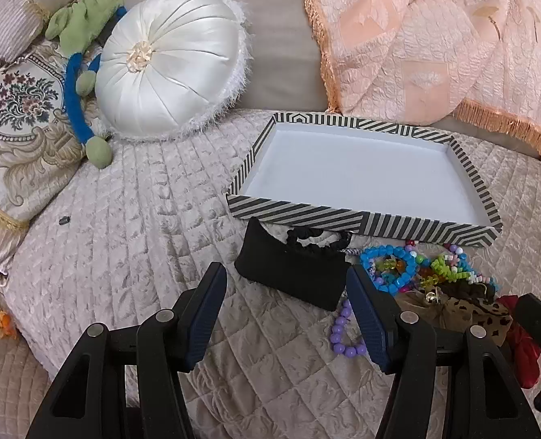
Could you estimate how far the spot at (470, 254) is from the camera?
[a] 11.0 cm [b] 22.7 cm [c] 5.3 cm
[b] 22.7 cm
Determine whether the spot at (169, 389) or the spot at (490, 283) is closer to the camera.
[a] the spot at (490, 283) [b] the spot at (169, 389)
[b] the spot at (169, 389)
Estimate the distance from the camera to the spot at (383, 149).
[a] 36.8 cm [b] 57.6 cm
[a] 36.8 cm
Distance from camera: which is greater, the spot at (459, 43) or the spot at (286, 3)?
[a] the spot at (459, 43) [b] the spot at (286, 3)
[b] the spot at (286, 3)
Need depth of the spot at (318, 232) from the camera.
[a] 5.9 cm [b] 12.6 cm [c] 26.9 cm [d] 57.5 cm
[c] 26.9 cm
